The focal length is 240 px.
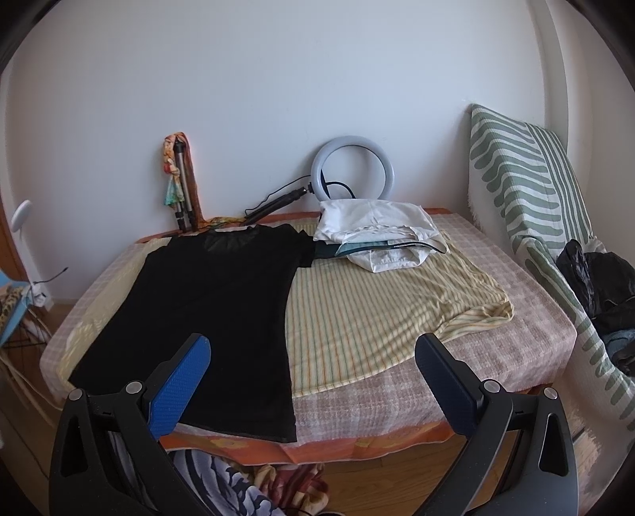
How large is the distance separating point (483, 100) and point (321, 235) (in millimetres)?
781

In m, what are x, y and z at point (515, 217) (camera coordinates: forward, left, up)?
(0.492, -0.559, 0.126)

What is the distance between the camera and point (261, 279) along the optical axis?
0.45m

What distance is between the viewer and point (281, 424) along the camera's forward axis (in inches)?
8.81

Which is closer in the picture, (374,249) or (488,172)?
(374,249)

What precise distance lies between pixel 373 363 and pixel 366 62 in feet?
2.47

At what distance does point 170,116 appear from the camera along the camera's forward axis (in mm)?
562

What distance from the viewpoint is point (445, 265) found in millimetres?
448

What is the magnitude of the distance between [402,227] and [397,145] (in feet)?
1.14

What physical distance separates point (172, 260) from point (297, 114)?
1.727 feet

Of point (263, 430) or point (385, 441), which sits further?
point (385, 441)

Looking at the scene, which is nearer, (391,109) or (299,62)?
(299,62)

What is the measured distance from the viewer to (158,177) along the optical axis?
0.66 metres

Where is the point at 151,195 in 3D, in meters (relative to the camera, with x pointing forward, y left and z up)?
(0.692, 0.566, 0.237)

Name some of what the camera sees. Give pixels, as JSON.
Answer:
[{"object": "ring light", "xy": [353, 171]}, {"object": "striped cushion", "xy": [528, 199]}]

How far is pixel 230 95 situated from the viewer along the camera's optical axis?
55.7cm

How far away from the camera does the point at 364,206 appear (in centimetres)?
56.3

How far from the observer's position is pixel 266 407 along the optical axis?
0.24 meters
